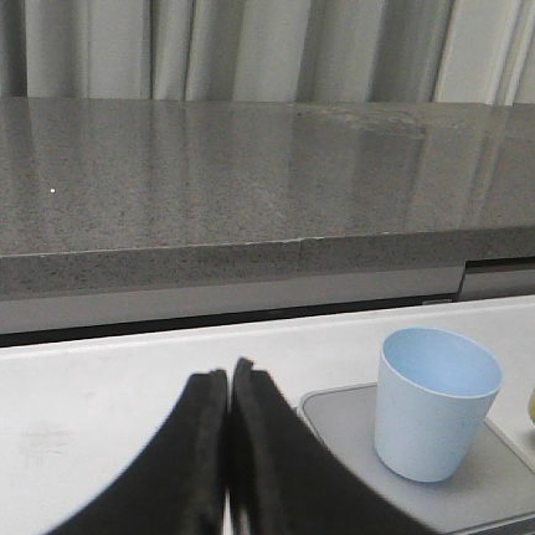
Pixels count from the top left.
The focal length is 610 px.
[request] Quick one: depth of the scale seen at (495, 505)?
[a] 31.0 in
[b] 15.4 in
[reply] b
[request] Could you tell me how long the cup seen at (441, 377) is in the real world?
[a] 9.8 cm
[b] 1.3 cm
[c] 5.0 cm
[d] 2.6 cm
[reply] a
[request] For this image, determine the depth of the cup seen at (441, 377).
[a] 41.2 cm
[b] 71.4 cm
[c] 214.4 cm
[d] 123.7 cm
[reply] a
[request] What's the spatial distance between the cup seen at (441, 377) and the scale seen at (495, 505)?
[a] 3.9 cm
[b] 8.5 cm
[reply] b
